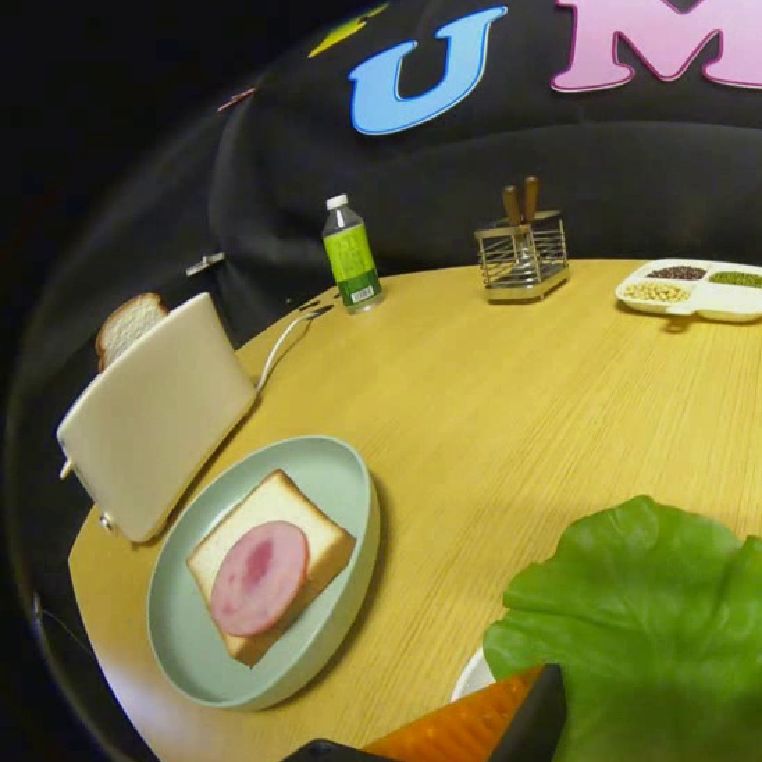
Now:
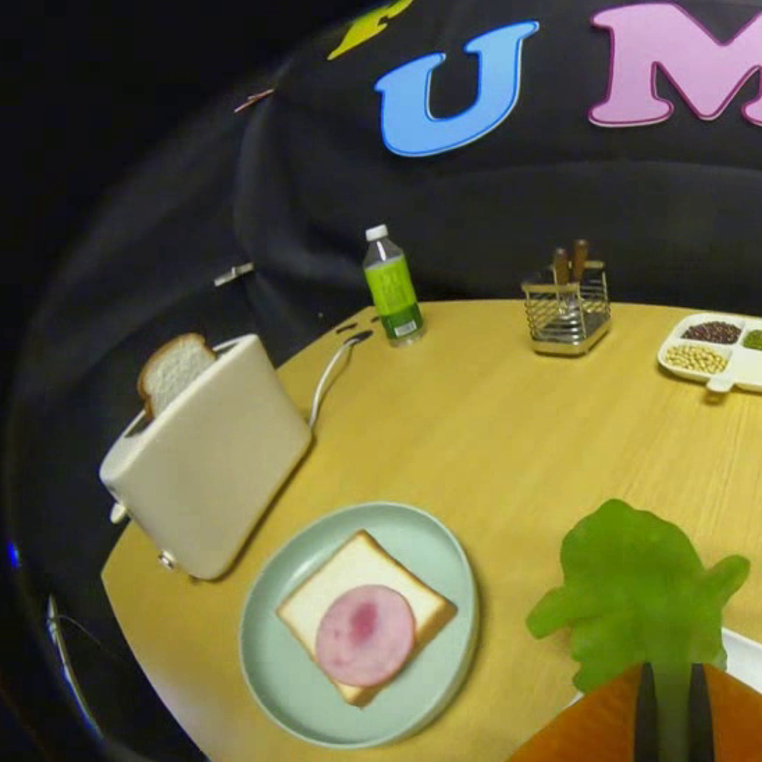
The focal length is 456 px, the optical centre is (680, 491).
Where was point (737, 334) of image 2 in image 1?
[703, 274]
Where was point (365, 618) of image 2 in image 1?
[260, 558]
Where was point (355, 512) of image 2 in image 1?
[275, 449]
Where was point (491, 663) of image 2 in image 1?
[390, 606]
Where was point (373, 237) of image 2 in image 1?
[333, 206]
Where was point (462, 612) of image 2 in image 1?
[357, 542]
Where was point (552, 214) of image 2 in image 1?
[514, 178]
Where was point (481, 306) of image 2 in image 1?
[443, 273]
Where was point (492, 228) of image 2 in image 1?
[455, 197]
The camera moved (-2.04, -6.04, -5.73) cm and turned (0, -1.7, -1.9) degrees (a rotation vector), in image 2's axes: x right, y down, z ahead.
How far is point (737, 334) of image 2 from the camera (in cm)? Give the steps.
Same point in image 1: (703, 274)
Lens distortion: too large to triangulate
Depth by eye ≈ 50.7 cm
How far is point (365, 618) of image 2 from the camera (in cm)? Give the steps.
Same point in image 1: (260, 558)
Lens distortion: too large to triangulate
Depth by eye ≈ 22.4 cm
